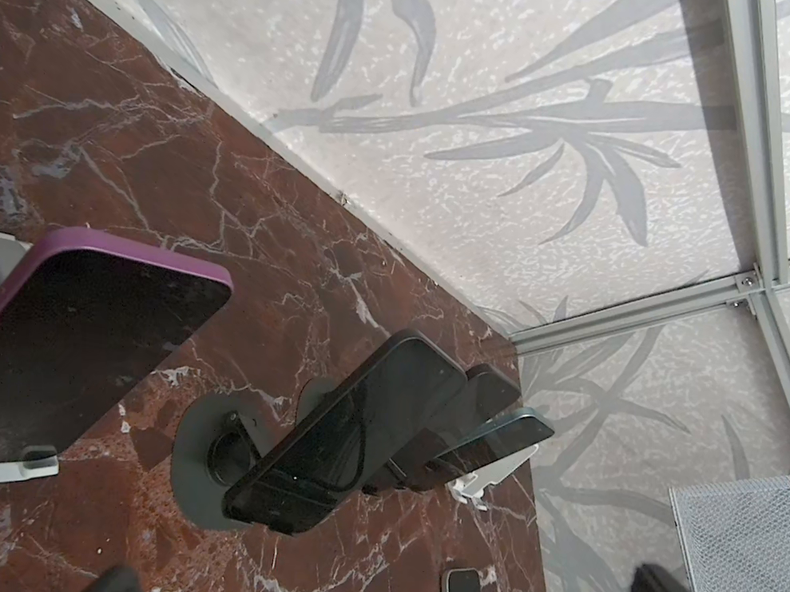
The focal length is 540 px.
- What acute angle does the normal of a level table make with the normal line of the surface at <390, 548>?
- 0 degrees
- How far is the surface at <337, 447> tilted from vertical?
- 31 degrees
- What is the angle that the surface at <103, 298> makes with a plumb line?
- 17 degrees
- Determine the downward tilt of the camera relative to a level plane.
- 30 degrees
